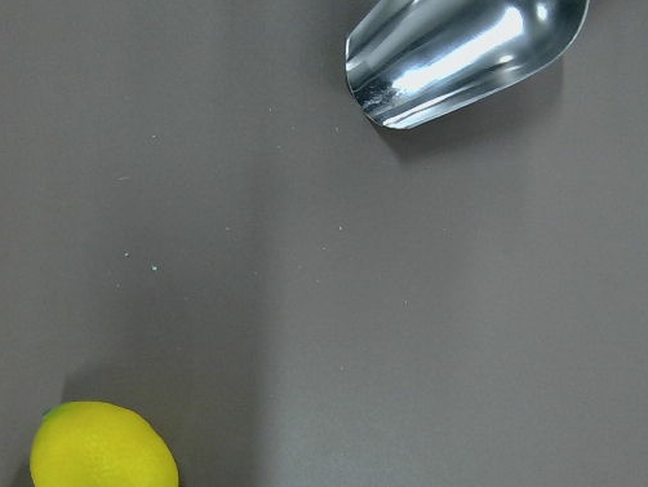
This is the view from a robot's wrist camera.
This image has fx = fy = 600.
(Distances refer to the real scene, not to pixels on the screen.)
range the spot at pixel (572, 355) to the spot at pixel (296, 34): 26.6 centimetres
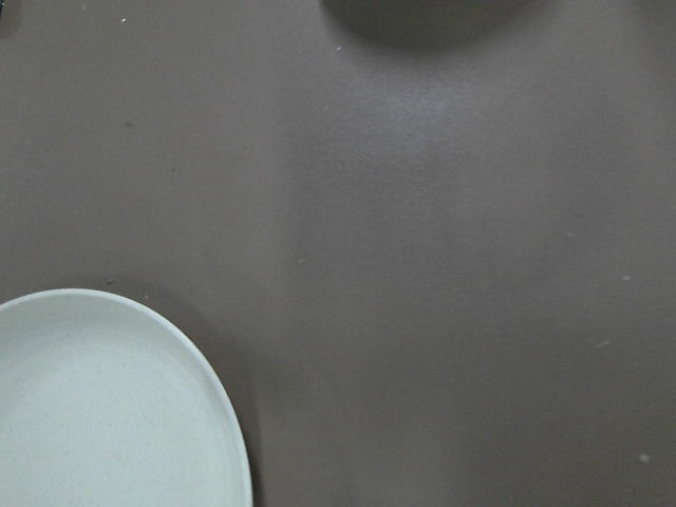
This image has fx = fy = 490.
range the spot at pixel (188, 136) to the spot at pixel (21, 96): 12.4 centimetres
